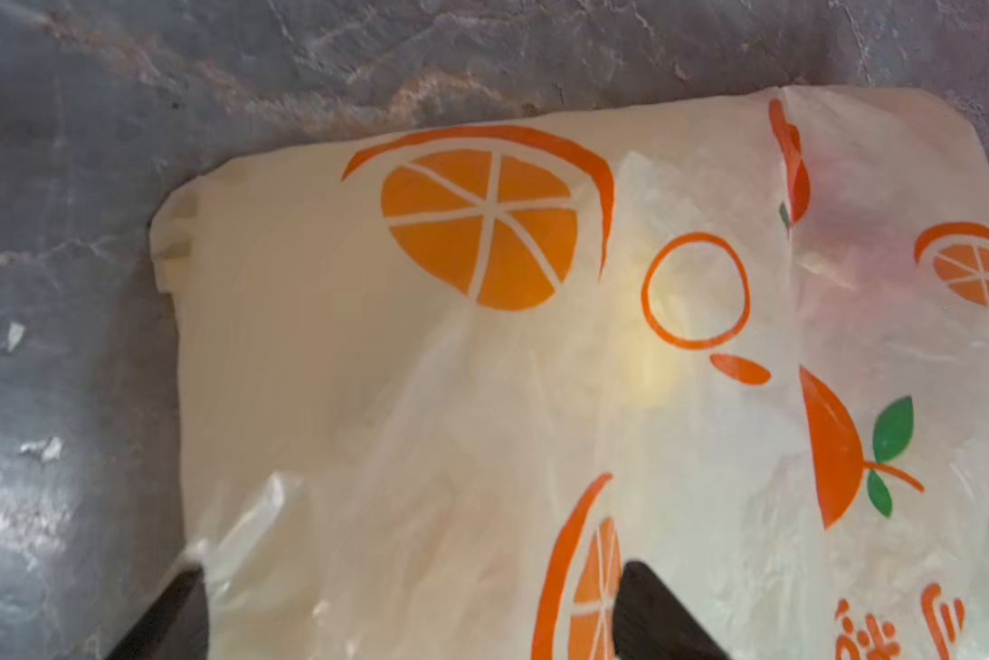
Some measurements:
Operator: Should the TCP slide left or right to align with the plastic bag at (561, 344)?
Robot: Right
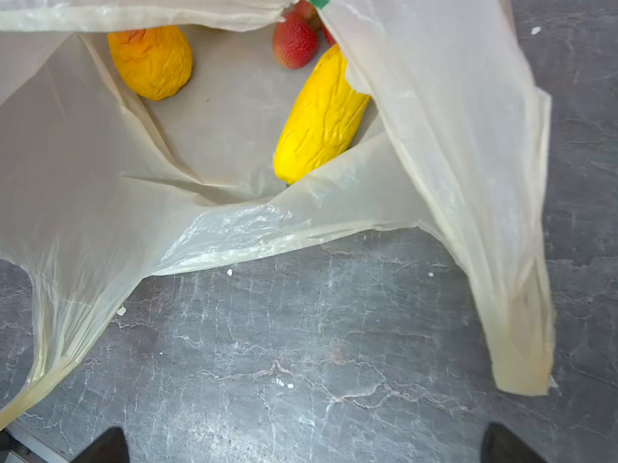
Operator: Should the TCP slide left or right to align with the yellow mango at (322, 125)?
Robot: Right
